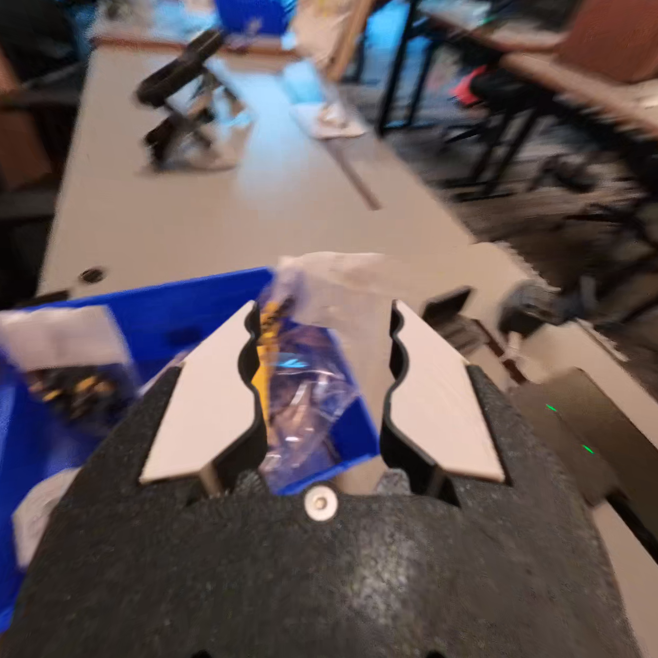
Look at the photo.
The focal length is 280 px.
I'd like to know the distance between point (92, 106) and the blue bin seen at (160, 313). Round it. Tell me briefly. About 83 cm apart.
Any idea how far point (395, 364) is from point (650, 342)? Round it. Tell me briefly. Close to 214 cm.
What's the camera's distance to point (636, 94)? Round it. Tell me briefly. The camera is 122 cm from point (636, 94).
What is the depth value of the blue bin seen at (160, 313)? Round it. Tell me briefly. I'd estimate 28 cm.
how far past point (92, 106) is point (650, 342), depth-wise
Round it. Tell me briefly. 73 cm behind.
between point (395, 364) and point (474, 23) which is further from camera
Tell me briefly. Point (474, 23) sits farther back.
